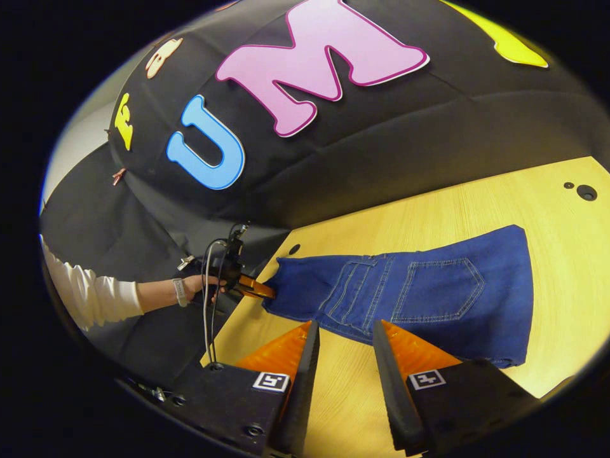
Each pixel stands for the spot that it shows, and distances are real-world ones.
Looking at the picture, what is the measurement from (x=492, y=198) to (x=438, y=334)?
0.302 m

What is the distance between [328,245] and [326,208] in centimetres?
12.5

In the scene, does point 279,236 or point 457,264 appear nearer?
point 457,264

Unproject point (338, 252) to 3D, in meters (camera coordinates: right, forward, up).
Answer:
(0.082, 0.487, -0.066)

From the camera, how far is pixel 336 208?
57.2cm

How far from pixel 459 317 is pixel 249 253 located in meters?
0.827

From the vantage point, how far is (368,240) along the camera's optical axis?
17.43 inches

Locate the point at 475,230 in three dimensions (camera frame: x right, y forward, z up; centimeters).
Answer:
(27.5, 24.6, -0.1)

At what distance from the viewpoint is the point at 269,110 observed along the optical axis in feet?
1.227

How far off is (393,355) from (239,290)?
47.1 cm

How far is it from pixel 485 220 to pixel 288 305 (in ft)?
1.499

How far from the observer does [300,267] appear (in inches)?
20.47

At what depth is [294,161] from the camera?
18.44 inches

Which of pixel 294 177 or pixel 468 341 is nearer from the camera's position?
pixel 468 341

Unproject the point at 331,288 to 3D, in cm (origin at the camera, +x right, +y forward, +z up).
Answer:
(4.9, 37.7, -13.1)

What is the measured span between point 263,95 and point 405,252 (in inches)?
18.19

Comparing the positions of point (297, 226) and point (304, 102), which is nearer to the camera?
point (304, 102)

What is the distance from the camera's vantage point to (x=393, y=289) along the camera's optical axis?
0.270m

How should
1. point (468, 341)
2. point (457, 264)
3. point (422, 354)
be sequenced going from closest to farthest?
1. point (422, 354)
2. point (468, 341)
3. point (457, 264)

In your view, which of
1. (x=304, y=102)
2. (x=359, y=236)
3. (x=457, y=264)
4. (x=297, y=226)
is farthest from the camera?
(x=297, y=226)

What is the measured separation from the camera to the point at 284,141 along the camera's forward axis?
0.429m

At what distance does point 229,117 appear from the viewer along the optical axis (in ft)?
1.363

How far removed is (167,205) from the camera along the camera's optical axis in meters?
0.735
